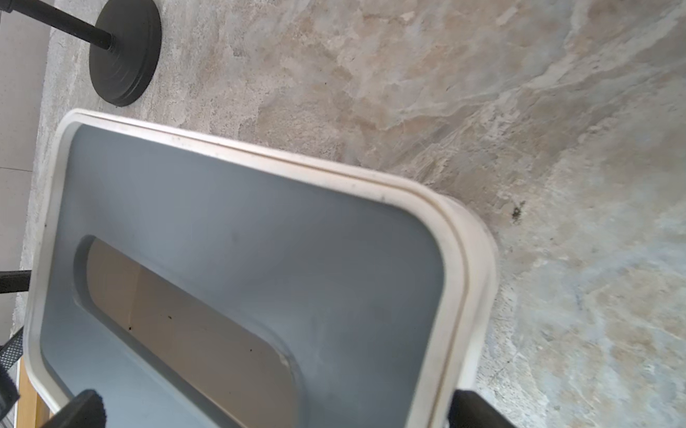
Query: Pick the nearer of pixel <469, 127> and pixel <211, 11>.
Result: Pixel <469, 127>
Query: What's the distance from my viewpoint to pixel <570, 153>? Round it.
Result: 20 centimeters
Query: Compare pixel <389, 73> with pixel <543, 180>: which one is closer to the camera?
Result: Pixel <543, 180>
